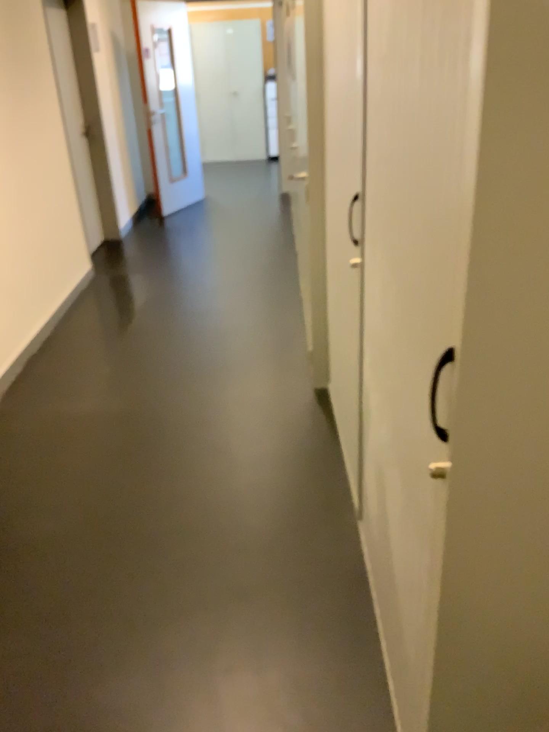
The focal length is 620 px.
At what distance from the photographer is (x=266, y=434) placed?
2756 millimetres

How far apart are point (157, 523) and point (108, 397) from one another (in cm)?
103

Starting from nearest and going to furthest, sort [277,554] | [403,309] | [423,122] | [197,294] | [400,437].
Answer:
[423,122] < [403,309] < [400,437] < [277,554] < [197,294]

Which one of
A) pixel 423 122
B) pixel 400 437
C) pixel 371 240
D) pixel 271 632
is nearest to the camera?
pixel 423 122

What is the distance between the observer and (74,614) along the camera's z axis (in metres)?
1.91

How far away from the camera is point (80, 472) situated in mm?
2578

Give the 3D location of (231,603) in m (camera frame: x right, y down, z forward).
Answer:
(-0.13, 0.76, 1.91)

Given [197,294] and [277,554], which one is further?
[197,294]

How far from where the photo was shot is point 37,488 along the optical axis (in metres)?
2.49

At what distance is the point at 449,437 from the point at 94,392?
103 inches

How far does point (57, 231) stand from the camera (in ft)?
13.6

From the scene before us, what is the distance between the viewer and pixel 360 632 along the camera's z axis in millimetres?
1801

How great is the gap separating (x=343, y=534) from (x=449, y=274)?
1.50 meters

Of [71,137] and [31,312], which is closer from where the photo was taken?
[31,312]

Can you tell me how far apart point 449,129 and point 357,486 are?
1.25 metres

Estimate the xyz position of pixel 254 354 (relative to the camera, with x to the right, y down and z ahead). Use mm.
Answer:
(-106, -19, 3486)

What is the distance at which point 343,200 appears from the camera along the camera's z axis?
2.36 m

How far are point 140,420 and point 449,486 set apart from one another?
2213 mm

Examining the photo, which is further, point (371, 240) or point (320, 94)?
point (320, 94)

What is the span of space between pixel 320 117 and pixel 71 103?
10.0 ft

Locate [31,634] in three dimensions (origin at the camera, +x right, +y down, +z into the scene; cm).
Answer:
(-72, 83, 185)

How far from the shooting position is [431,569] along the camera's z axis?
3.55 feet

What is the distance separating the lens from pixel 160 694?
1655 millimetres
